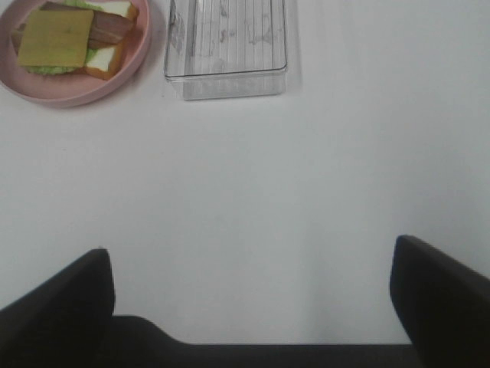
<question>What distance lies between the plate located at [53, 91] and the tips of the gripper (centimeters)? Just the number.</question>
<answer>42.5</answer>
